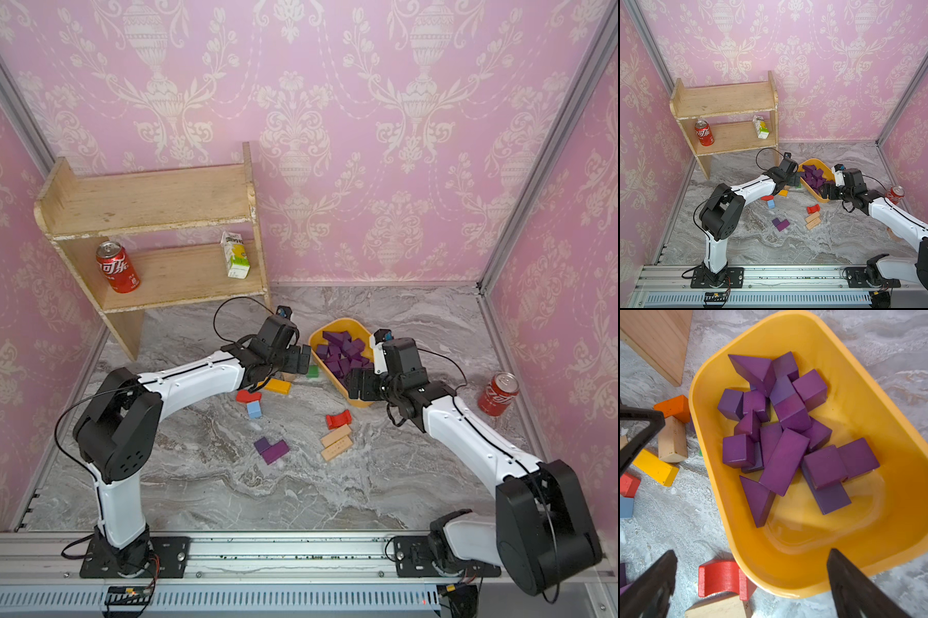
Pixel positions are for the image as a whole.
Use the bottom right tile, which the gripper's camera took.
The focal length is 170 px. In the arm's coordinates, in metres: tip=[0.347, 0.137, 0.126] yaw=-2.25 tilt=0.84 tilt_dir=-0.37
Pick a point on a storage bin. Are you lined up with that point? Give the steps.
Storage bin: pixel (901, 418)
Spot straight below the gripper: (781, 541)
Error right in the picture ≈ 0.103 m
Error up in the picture ≈ 0.087 m
Picture right, in the arm's axes = (cos(yaw), sin(yaw)) = (cos(-2.25), sin(-2.25)) = (-0.628, -0.778)
Picture up, in the arm's axes = (-sin(yaw), cos(yaw)) = (0.778, -0.628)
Move = error right * picture right + error up * picture up = 0.103 * (-0.628, -0.778) + 0.087 * (0.778, -0.628) = (0.003, -0.135) m
New position = tip + move = (0.347, 0.137) + (0.003, -0.135) = (0.350, 0.002) m
Distance to move = sqrt(0.003^2 + (-0.135)^2) = 0.135 m
Lined up (within 0.02 m)? 0.135 >= 0.02, so no
